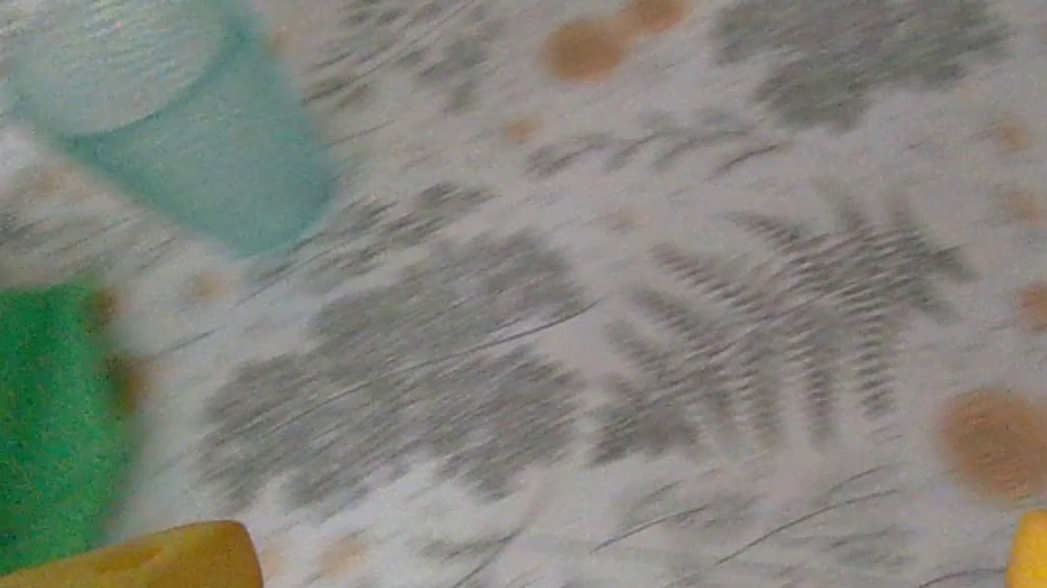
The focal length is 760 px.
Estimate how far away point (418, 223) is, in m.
0.32
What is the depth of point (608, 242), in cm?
30.6
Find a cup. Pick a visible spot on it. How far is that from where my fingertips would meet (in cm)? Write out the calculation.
Where the fingertips would meet: at (634, 555), depth ≈ 9.3 cm
Cup: at (175, 105), depth ≈ 23.0 cm
Ahead = object depth - fingertip depth = 23.0 - 9.3 = 13.7 cm
Right of the fingertips ≈ -13.9 cm
Down from the fingertips ≈ -8.6 cm
Distance = sqrt(ahead^2 + right^2 + down^2) = sqrt(13.7^2 + (-13.9)^2 + (-8.6)^2) = 21.3 cm
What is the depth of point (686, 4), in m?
0.36
